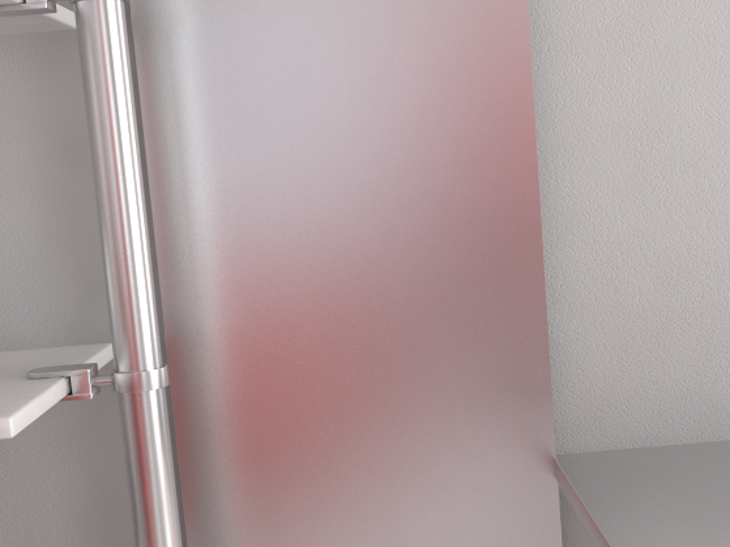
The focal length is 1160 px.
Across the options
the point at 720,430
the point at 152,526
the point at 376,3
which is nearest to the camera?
the point at 152,526

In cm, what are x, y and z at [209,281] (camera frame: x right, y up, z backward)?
(-24, -1, -181)

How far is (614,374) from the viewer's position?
189cm

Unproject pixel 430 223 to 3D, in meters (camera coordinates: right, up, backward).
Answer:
(0.10, 0.08, -1.80)

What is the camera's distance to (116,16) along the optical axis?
4.95ft

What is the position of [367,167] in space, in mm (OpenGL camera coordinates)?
(4, 162, -1789)

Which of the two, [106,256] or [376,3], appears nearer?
[106,256]

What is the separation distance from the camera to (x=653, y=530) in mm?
1453

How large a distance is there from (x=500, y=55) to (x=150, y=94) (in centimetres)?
54

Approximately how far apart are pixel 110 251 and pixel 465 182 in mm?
565

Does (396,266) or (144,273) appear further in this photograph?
(396,266)

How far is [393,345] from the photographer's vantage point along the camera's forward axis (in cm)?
181

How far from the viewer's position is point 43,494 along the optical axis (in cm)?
191

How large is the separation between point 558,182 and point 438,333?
0.31 metres

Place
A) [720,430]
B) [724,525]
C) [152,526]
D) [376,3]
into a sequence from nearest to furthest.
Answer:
[724,525]
[152,526]
[376,3]
[720,430]

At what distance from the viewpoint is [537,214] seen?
5.89ft

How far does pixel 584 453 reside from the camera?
1.85 meters

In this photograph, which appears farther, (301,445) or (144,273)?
(301,445)

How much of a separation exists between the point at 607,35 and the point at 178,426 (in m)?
0.92

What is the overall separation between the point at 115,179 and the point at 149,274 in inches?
5.2

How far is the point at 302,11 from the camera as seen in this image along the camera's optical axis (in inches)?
69.5

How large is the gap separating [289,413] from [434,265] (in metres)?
0.33

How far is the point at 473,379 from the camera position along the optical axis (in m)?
1.82
